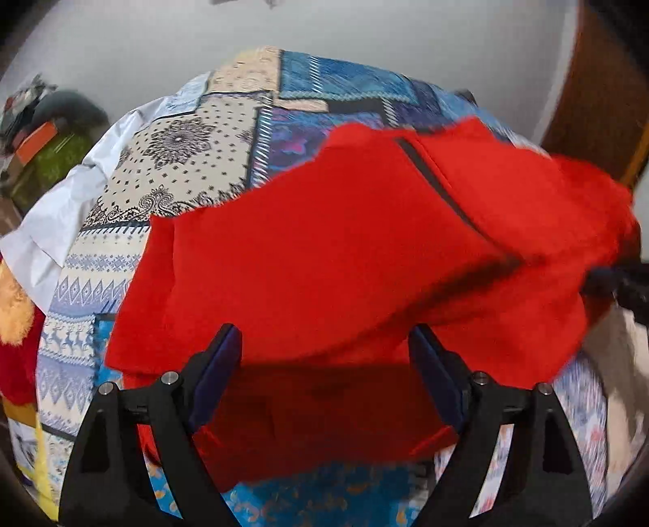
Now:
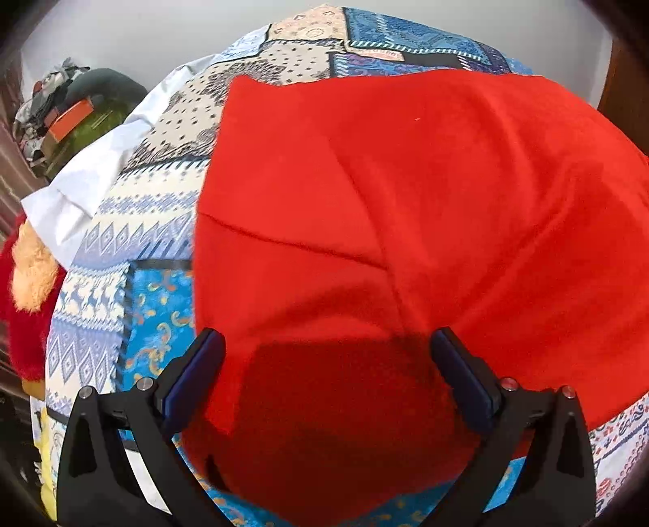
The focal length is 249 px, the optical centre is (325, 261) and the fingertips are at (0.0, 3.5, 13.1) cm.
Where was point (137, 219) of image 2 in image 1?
[97, 276]
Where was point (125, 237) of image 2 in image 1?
[89, 291]
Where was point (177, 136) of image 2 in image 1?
[124, 198]
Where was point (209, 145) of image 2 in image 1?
[148, 212]
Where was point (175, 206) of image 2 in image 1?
[124, 267]
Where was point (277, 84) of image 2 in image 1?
[205, 145]
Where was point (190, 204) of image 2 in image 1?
[135, 266]
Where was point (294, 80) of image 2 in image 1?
[221, 141]
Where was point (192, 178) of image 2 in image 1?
[135, 242]
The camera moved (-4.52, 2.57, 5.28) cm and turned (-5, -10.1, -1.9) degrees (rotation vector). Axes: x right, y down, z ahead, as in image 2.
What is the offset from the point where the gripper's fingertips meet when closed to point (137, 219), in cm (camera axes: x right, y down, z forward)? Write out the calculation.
Same point in image 1: (97, 276)
Lens distortion: too large to triangulate
Estimated depth ≈ 15.6 cm
Right of the camera ≈ -15.0 cm
Down from the camera ≈ -3.3 cm
Offset = (right, down, depth) − fingertips = (-15.0, -3.3, 15.6) − (0.0, 3.5, 13.1) = (-15.0, -6.8, 2.5) cm
Would closing now pinch that exact spot? no
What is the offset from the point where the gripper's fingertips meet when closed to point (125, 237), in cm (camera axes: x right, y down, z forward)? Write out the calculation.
Same point in image 1: (89, 291)
Lens distortion: too large to triangulate
Estimated depth ≈ 14.7 cm
Right of the camera ≈ -15.5 cm
Down from the camera ≈ -1.8 cm
Offset = (right, down, depth) − fingertips = (-15.5, -1.8, 14.7) − (0.0, 3.5, 13.1) = (-15.5, -5.3, 1.6) cm
Would closing now pinch that exact spot? no
